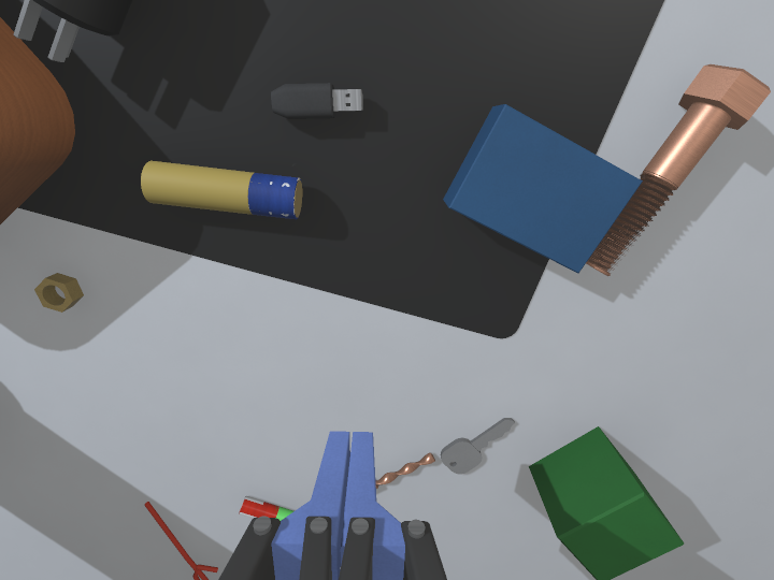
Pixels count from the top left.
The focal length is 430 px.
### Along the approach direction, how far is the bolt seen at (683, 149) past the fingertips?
2.4in

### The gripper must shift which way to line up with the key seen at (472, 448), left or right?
Right

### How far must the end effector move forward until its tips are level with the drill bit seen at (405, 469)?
2.8in

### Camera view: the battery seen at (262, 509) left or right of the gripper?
Left

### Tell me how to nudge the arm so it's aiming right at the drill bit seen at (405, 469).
Right 0.9in / down 3.2in

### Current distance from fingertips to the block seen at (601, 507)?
5.3in

